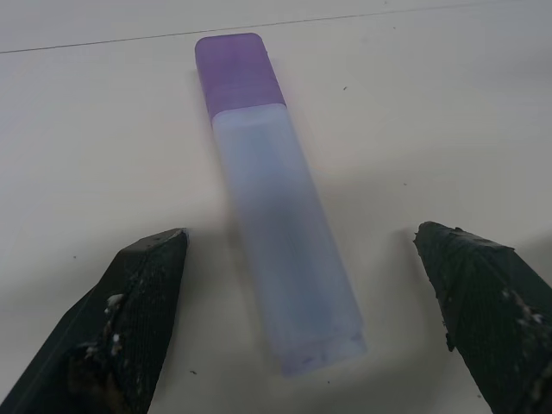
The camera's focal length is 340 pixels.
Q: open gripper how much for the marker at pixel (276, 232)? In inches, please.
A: roughly 1.1 in
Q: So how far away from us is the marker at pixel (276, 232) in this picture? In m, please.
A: roughly 0.097 m
